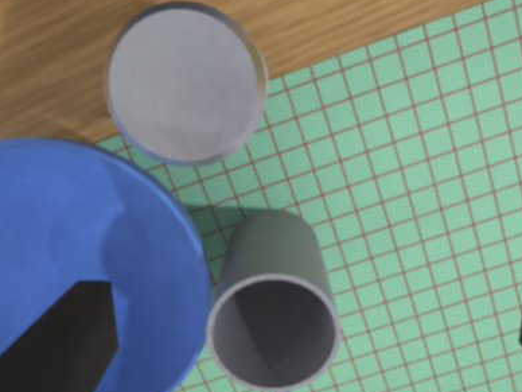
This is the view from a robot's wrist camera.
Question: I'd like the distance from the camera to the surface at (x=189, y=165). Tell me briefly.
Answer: Close to 21 cm.

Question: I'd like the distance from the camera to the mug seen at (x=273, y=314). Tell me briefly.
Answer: Close to 31 cm.

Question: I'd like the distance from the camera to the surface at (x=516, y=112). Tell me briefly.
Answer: Close to 30 cm.

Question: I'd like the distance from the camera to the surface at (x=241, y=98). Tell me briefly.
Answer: Close to 20 cm.

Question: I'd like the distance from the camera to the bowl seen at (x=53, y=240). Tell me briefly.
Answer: Close to 33 cm.

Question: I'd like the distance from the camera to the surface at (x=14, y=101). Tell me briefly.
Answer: Close to 31 cm.

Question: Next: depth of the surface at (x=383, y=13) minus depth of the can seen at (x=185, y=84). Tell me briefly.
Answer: Roughly 9 cm.

